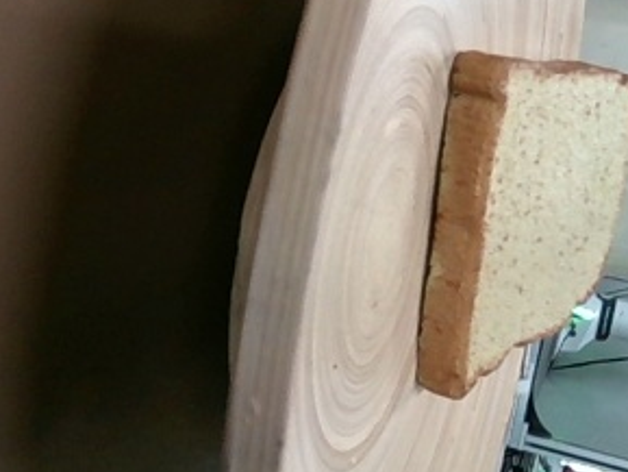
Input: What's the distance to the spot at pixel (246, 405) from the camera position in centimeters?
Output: 9.9
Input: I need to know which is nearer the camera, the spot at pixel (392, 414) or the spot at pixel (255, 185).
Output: spot at pixel (255, 185)
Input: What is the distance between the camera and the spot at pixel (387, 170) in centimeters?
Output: 17.5
